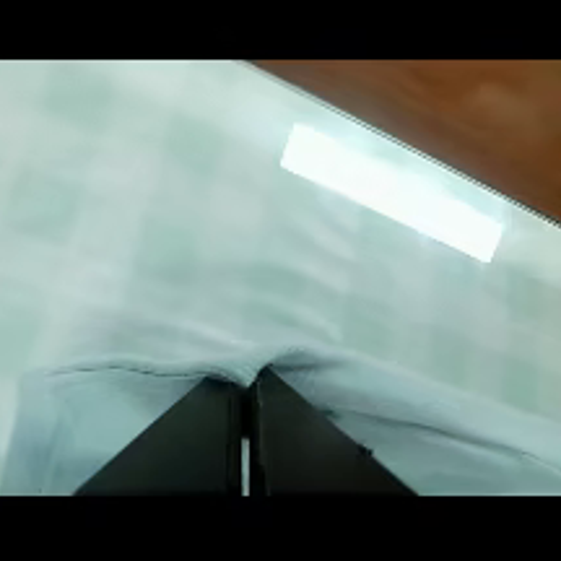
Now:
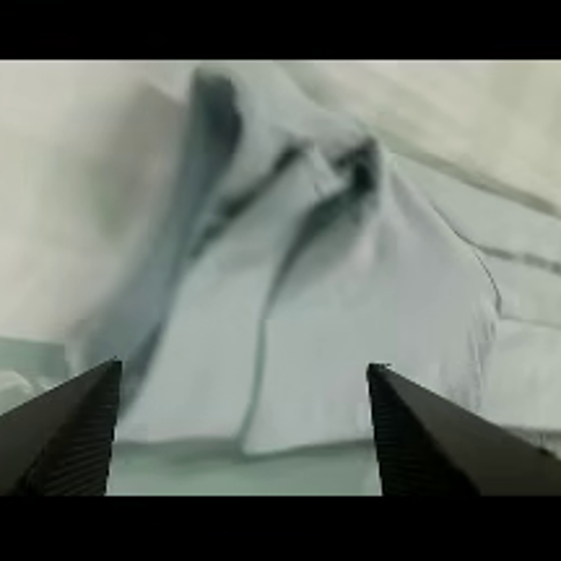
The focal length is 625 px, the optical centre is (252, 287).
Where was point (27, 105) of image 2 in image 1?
out of view
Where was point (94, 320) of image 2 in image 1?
out of view
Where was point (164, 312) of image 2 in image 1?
out of view
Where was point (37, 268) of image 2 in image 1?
out of view
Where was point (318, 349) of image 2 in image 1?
out of view
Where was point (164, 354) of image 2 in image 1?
out of view
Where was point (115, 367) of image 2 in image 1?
on the gripper
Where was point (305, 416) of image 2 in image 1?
out of view
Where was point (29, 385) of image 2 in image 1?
out of view
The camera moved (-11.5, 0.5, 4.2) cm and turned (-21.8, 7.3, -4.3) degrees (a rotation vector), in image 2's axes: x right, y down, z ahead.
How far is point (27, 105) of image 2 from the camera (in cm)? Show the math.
Match in image 1: out of view, so can't triangulate
Estimated depth ≈ 23.7 cm
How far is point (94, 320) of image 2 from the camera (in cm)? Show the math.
Match in image 1: out of view, so can't triangulate
Estimated depth ≈ 26.8 cm
